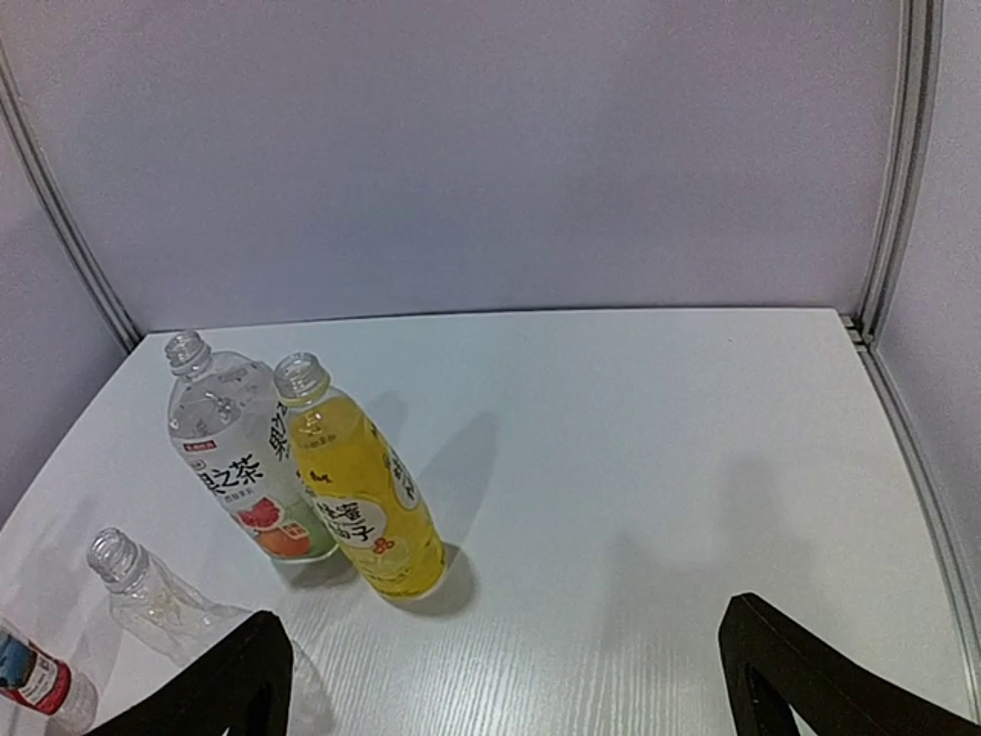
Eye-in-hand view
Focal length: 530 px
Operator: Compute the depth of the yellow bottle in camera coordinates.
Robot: 30.5cm.
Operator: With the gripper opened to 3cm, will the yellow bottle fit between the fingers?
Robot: Nope.
